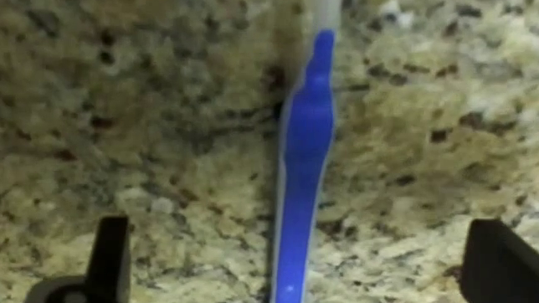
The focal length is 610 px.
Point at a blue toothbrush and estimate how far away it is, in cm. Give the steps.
Position in the image: (307, 133)
Endpoints: (282, 110), (333, 117)
Size in the image = sqrt((333 - 282)^2 + (117 - 110)^2) = 51 px
True size ≈ 1.2 cm
Distance from the camera = focal length * true size / size in the image = 610 * 1.2 / 51 = 14.4 cm
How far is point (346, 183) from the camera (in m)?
0.170
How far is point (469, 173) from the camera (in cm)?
16.7
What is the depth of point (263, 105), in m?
0.152
